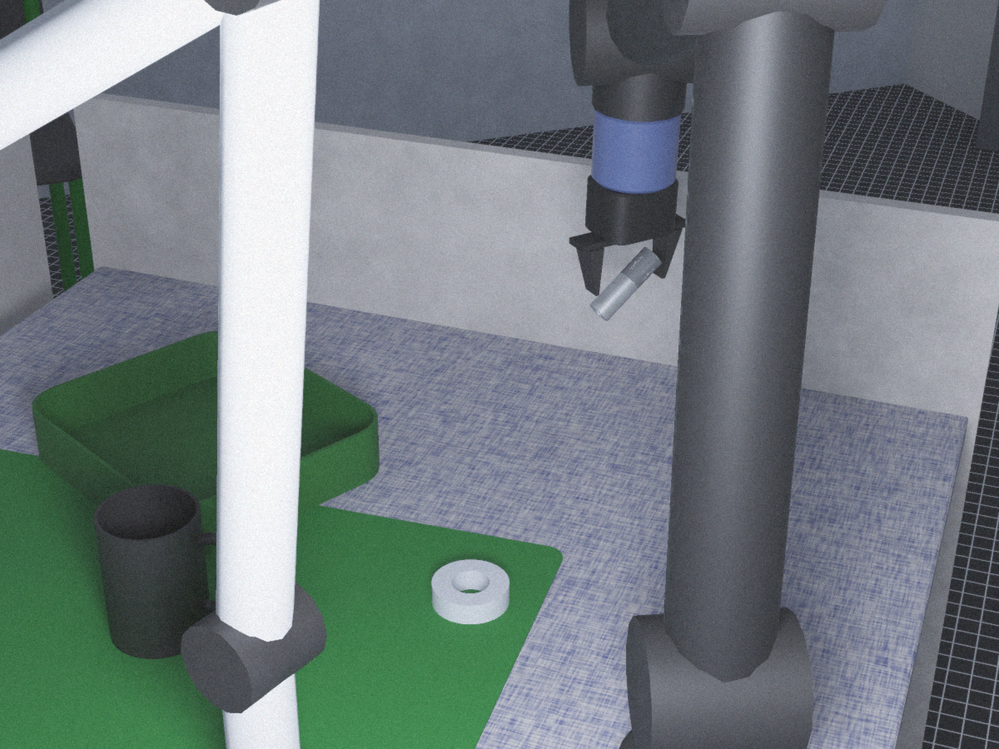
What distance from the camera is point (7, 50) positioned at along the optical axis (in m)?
0.804

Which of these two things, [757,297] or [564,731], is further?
[564,731]

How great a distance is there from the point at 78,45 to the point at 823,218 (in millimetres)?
935

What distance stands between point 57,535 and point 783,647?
0.691 m

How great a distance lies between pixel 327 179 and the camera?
173.9 cm

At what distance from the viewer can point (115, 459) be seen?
4.929ft

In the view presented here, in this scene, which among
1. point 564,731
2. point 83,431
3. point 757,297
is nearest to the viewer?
point 757,297

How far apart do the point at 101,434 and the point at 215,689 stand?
607mm

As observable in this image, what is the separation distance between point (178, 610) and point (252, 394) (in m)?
0.408

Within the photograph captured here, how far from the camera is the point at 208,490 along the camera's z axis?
1.455 meters

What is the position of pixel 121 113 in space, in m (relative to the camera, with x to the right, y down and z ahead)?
(-0.437, -0.301, 1.799)

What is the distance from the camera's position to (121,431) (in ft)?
5.084

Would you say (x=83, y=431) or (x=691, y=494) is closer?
(x=691, y=494)

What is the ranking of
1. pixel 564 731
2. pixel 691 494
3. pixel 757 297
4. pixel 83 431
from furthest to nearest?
pixel 83 431 → pixel 564 731 → pixel 691 494 → pixel 757 297

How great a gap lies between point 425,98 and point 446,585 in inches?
110.78

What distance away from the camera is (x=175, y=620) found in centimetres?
123.0

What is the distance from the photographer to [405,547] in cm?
138.0

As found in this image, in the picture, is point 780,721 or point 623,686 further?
point 623,686

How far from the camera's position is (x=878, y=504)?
1448mm

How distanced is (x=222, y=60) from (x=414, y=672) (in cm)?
59.6

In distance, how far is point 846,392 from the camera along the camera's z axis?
162.9 centimetres

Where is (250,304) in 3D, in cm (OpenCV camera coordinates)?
(-13.5, -3.8, 84.7)

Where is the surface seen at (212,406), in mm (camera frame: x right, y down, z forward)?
(-294, 33, 1595)
